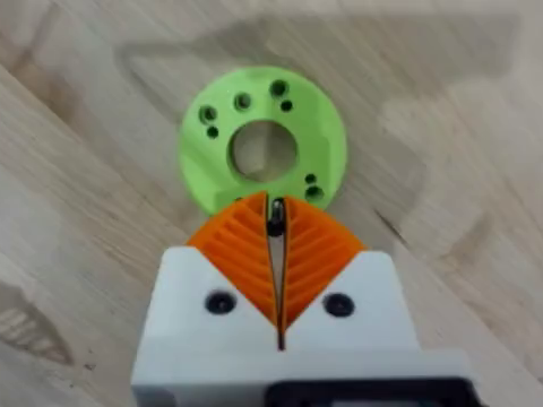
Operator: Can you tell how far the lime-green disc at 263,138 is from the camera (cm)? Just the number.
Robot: 23.0
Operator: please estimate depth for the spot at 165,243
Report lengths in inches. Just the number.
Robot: 9.8
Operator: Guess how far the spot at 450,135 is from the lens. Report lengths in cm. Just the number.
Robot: 23.1
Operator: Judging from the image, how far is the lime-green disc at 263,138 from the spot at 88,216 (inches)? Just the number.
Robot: 4.5
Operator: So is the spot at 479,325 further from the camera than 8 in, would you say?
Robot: Yes
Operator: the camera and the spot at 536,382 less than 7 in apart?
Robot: No
